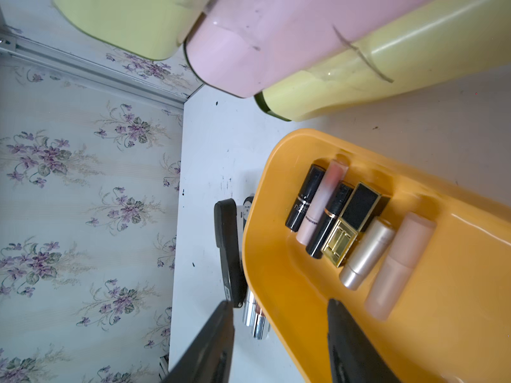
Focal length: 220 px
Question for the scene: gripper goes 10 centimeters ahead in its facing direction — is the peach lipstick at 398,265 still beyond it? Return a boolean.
False
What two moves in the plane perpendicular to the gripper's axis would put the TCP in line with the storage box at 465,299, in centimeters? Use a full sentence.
The in-plane displacement from the gripper axis to the storage box at 465,299 amounts to 12.8 centimeters right and 4.0 centimeters down.
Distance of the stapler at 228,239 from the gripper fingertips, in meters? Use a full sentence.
The stapler at 228,239 sits 0.220 meters from the gripper's fingertips.
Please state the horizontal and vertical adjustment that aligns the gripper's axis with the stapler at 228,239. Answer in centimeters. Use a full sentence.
The in-plane displacement from the gripper axis to the stapler at 228,239 amounts to 7.0 centimeters left and 10.6 centimeters down.
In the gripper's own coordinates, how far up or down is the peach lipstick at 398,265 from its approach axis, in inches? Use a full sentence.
The up/down offset of the peach lipstick at 398,265 from the tool axis, in the tool frame, is 1.2 inches down.
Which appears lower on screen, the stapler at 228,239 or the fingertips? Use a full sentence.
In the picture, the fingertips appear lower than the stapler at 228,239.
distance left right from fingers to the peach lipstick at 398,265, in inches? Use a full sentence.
Measured left/right from the fingertips, the peach lipstick at 398,265 sits 3.6 inches right.
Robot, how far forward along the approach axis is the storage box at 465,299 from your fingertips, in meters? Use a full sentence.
Along where the gripper points, the separation between its tips and the storage box at 465,299 is 0.039 meters.
